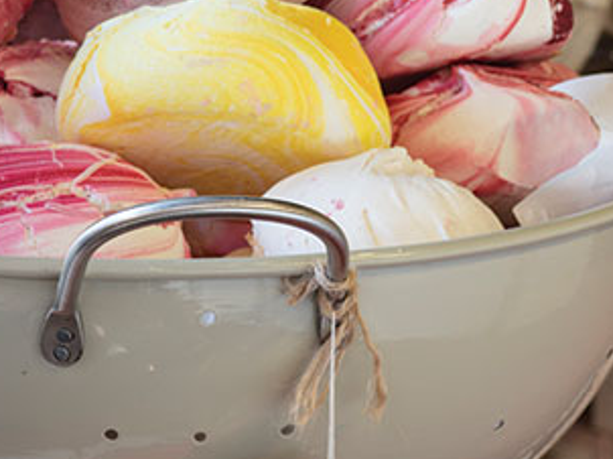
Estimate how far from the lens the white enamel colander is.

I'd say 932 mm.

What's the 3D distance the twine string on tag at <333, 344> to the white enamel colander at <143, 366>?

roughly 62 mm

